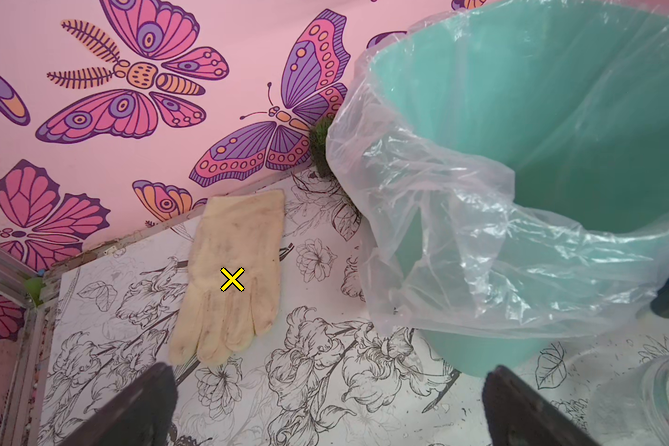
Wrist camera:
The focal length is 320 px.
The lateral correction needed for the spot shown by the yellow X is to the left.
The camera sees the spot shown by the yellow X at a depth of 42.9 cm.
